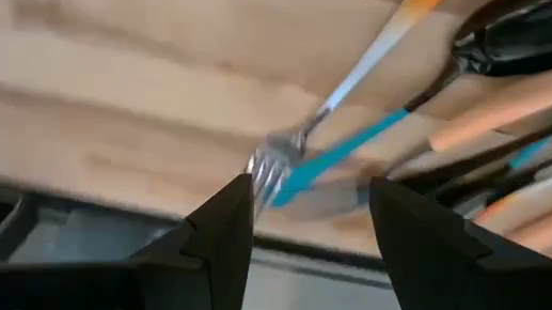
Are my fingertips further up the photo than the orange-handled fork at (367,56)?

no

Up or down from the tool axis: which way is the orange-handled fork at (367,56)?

up

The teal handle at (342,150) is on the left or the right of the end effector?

right

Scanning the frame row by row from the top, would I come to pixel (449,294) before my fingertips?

no

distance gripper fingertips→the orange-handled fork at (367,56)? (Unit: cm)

about 7.3 cm

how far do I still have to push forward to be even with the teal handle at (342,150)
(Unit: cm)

about 8.2 cm

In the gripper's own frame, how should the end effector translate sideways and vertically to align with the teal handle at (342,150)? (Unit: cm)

right by 1.9 cm, then down by 2.4 cm

